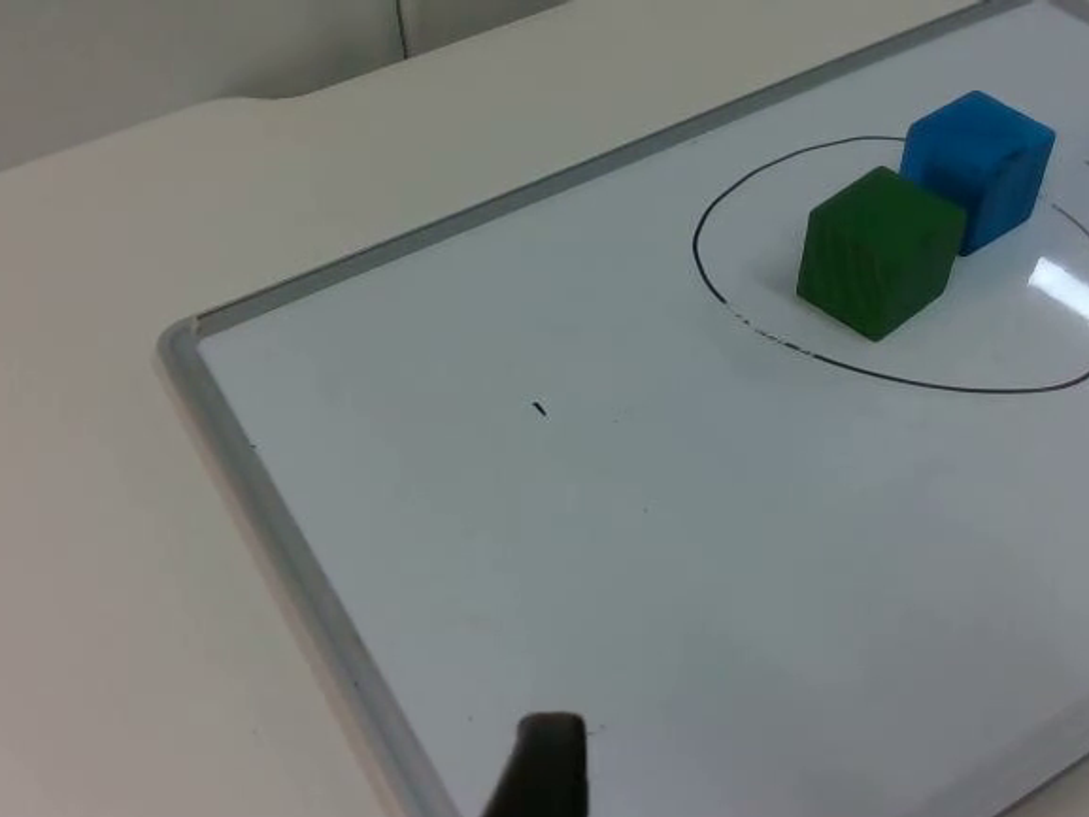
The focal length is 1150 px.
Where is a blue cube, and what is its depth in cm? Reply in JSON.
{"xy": [978, 168], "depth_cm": 54.3}
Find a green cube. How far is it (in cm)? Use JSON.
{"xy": [880, 251], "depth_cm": 51.0}
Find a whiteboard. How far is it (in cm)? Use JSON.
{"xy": [672, 568], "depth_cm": 46.5}
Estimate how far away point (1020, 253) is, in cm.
57.6
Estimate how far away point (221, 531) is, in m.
0.494
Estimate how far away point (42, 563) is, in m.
0.488
